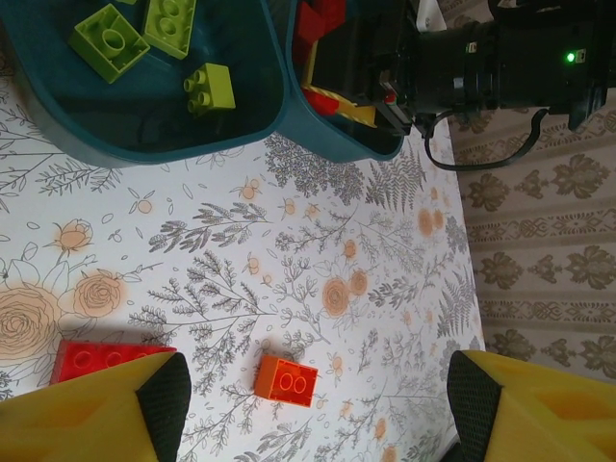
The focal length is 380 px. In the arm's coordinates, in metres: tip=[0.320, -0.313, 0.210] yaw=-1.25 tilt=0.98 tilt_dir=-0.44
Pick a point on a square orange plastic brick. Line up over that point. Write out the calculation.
Square orange plastic brick: at (285, 380)
Going straight down, the gripper lands at: (89, 334)
Gap right in the image ≈ 0.139 m
Gap up in the image ≈ -0.043 m
Image right, in the arm's axes = (cos(yaw), sin(yaw)) = (cos(-1.25), sin(-1.25)) = (0.315, -0.949)
Image up, in the arm's axes = (-sin(yaw), cos(yaw)) = (0.949, 0.315)
Move = gap right × image right + gap up × image up = 0.139 × (0.315, -0.949) + (-0.043) × (0.949, 0.315) = (0.003, -0.145) m
Goal = tip + move = (0.320, -0.313) + (0.003, -0.145) = (0.323, -0.458) m
Length of the move = √(0.003² + (-0.145)²) = 0.145 m
Lined up to begin with (within 0.02 m)? 0.145 ≥ 0.02, so no
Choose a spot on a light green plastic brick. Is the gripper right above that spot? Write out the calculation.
Light green plastic brick: at (103, 38)
Going straight down, the gripper lands at: (89, 334)
Gap right in the image ≈ -0.018 m (measured parallel to the ground, though from here the point appears right of the landing spot)
Gap up in the image ≈ 0.175 m
Image right, in the arm's axes = (cos(yaw), sin(yaw)) = (cos(-1.25), sin(-1.25)) = (0.315, -0.949)
Image up, in the arm's axes = (-sin(yaw), cos(yaw)) = (0.949, 0.315)
Move = gap right × image right + gap up × image up = -0.018 × (0.315, -0.949) + 0.175 × (0.949, 0.315) = (0.160, 0.072) m
Goal = tip + move = (0.320, -0.313) + (0.160, 0.072) = (0.480, -0.241) m
Length of the move = √(0.160² + 0.072²) = 0.175 m
Lined up (within 0.02 m)? 0.175 ≥ 0.02, so no
